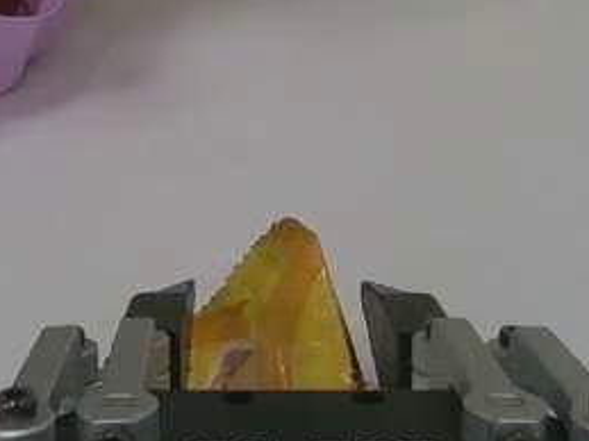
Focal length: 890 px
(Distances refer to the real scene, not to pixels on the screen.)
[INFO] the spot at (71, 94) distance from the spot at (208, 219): 125 mm
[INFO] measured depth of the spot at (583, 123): 366 mm
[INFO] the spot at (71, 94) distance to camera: 404 mm
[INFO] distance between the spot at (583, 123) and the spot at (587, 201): 58 mm
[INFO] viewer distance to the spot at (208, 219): 321 mm
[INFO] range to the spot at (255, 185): 338 mm
